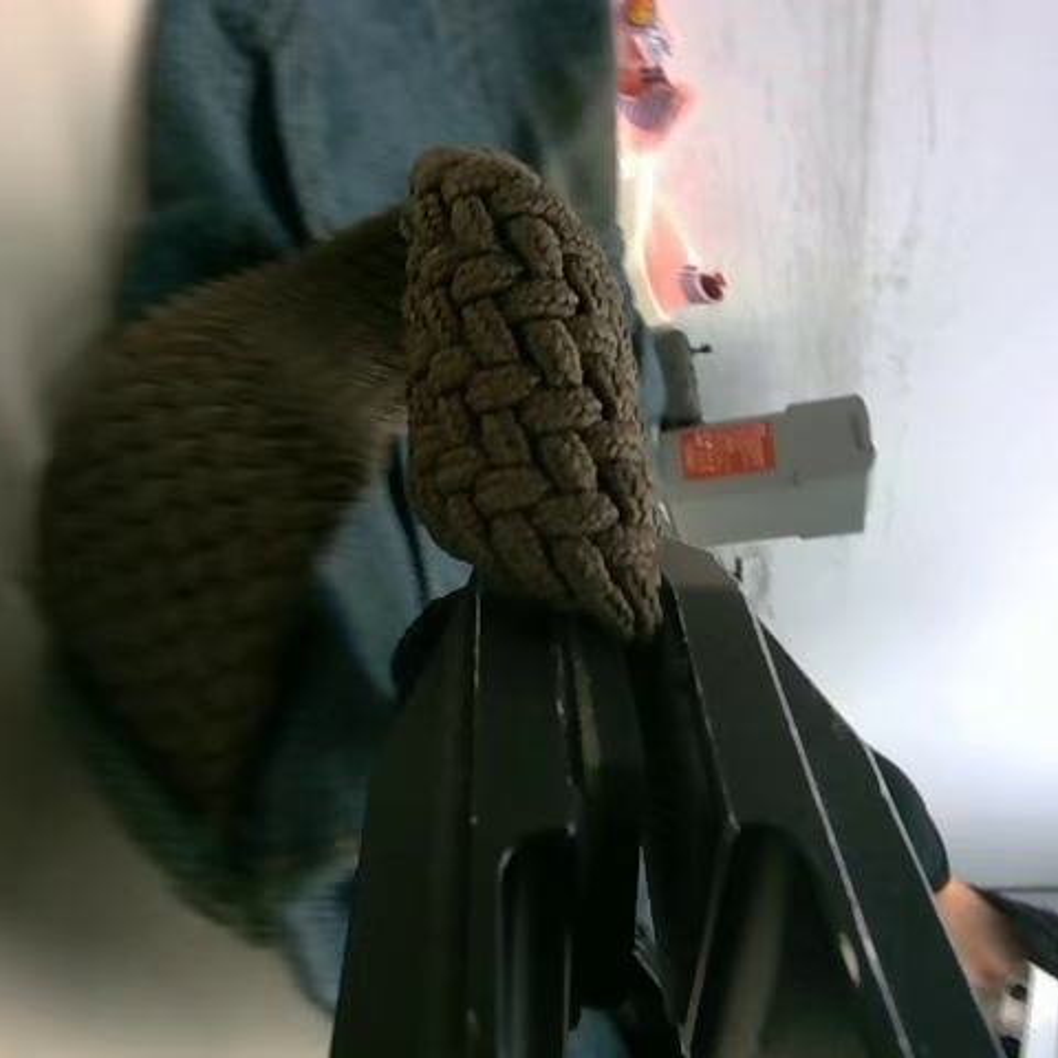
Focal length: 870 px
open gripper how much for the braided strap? Just about 20 millimeters.
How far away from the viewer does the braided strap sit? Close to 70 millimeters.
